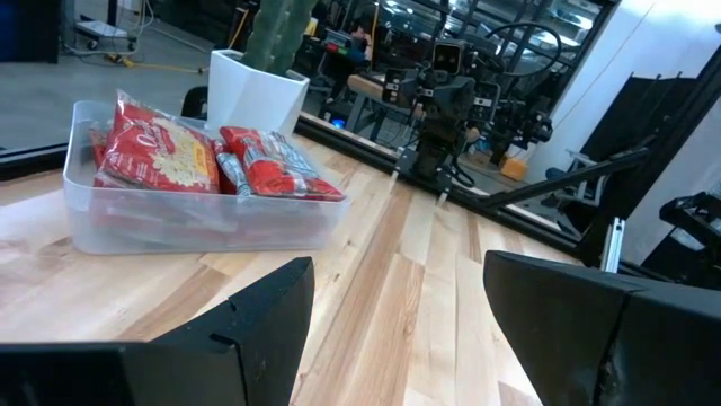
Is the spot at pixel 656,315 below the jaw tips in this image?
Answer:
yes
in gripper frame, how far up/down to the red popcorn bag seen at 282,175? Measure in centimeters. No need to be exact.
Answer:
4 cm down
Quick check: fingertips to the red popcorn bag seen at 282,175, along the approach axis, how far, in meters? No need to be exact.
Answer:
0.26 m
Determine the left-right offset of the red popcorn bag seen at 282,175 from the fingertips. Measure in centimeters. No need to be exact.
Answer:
9 cm left
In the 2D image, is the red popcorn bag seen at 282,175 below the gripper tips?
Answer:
no
